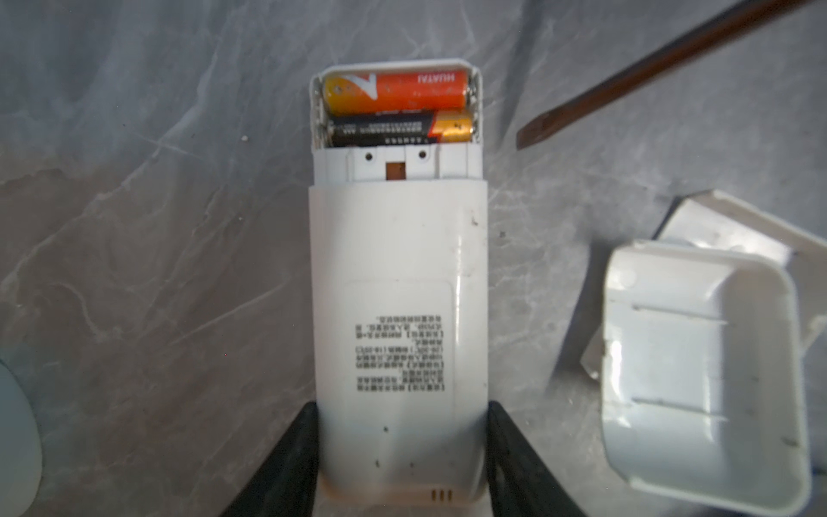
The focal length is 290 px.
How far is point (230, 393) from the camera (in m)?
0.124
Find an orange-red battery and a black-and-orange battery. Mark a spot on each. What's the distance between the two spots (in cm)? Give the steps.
Orange-red battery: at (434, 90), depth ≈ 8.6 cm
Black-and-orange battery: at (446, 126), depth ≈ 8.6 cm
Offset across the image ≈ 1.0 cm
Depth offset = 8.6 - 8.6 = 0.0 cm
Total distance = √(offset across the image² + depth offset²) = √(1.0² + 0.0²) = 1.0 cm
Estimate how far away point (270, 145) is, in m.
0.113
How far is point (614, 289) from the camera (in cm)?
8.4
